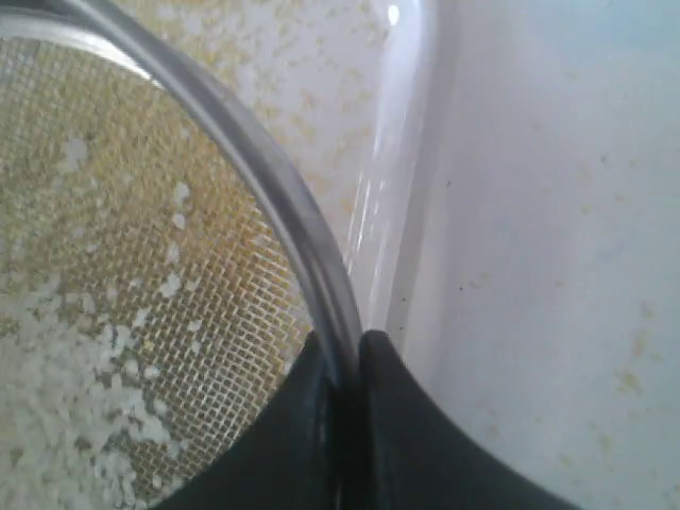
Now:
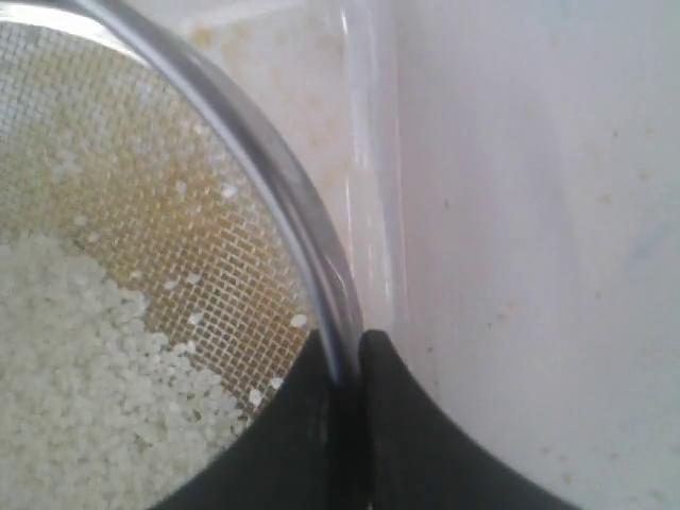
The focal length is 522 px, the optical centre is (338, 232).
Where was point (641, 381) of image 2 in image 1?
[558, 382]
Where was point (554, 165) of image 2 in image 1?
[527, 187]
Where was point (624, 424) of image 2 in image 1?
[537, 415]
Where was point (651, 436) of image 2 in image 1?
[557, 428]
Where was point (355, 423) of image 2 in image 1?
on the gripper
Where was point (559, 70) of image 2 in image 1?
[549, 108]
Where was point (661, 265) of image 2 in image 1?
[595, 288]
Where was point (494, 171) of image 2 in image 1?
[477, 182]
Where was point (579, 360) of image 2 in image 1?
[512, 356]
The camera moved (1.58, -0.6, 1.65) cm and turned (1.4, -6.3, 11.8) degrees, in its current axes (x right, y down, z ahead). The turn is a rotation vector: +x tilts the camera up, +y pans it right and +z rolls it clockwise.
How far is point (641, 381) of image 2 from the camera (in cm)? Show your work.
In image 1: (558, 382)
Lens distortion: small
With the camera's turn undone = (558, 382) rotated by (-1.4, 6.3, -11.8) degrees = (660, 347)
Parallax in y = 347 - 381 = -34 px
Pixels from centre = 347 - 232 = 115 px
Depth = (focal length · move down - pixels from centre · move ahead) / parallax = (522 · (-0.6) - 115 · 1.65) / (-34) = (-313.2 - 189.75) / (-34) = -502.95 / (-34) = 14.8 cm
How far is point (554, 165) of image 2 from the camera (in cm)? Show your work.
In image 1: (527, 187)
Lens distortion: small
With the camera's turn undone = (527, 187) rotated by (-1.4, 6.3, -11.8) degrees = (581, 153)
Parallax in x = 581 - 554 = 27 px
Pixels from centre = 581 - 338 = 243 px
Depth = (focal length · move right - pixels from centre · move ahead) / parallax = (522 · 1.58 - 243 · 1.65) / 27 = (824.76 - 400.95) / 27 = 423.81 / 27 = 15.7 cm
